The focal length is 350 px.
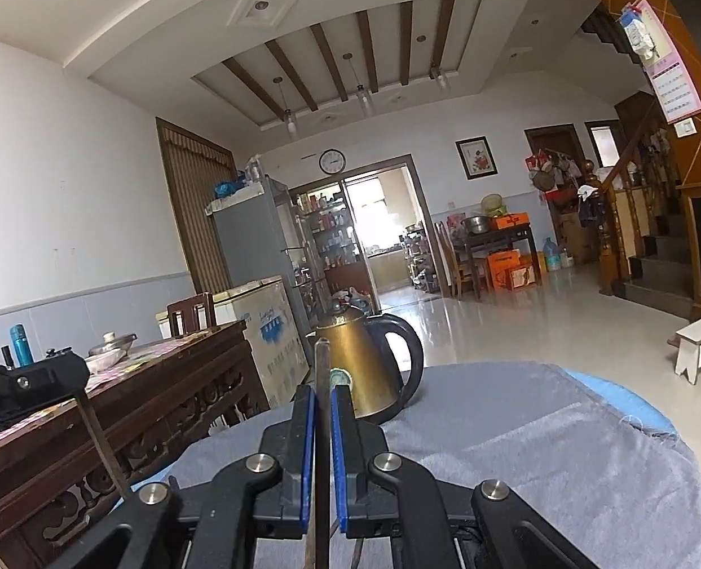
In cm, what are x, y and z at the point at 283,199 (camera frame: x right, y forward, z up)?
(-67.4, 346.9, 88.7)

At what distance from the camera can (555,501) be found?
0.894 feet

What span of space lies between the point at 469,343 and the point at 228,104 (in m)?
3.146

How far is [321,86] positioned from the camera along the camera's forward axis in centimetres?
340.2

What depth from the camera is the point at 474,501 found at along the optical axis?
6.3 centimetres

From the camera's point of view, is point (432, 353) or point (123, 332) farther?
point (432, 353)

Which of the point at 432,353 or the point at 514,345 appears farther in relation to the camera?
the point at 432,353

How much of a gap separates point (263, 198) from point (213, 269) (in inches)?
31.04

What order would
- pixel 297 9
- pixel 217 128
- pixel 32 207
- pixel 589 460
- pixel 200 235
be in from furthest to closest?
pixel 217 128 → pixel 200 235 → pixel 297 9 → pixel 32 207 → pixel 589 460

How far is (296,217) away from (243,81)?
5.800ft

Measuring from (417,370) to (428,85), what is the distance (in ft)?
14.194

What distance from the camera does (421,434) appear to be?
509mm

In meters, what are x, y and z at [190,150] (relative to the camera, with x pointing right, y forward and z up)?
(-1.556, 3.021, 1.366)

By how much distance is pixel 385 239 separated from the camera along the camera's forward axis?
499.3 cm

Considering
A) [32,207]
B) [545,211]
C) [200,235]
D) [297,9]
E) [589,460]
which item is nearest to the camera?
[589,460]

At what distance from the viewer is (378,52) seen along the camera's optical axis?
2.943 meters

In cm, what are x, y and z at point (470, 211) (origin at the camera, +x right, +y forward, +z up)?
(163.6, 445.1, 99.4)

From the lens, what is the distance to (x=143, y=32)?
147.3 centimetres

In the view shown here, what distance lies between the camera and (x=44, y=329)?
3.697 ft

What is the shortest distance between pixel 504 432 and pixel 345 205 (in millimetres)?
4567

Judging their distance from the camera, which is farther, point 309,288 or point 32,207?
point 309,288

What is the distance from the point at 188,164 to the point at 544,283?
4.039 m

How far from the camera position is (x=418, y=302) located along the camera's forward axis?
461.3cm
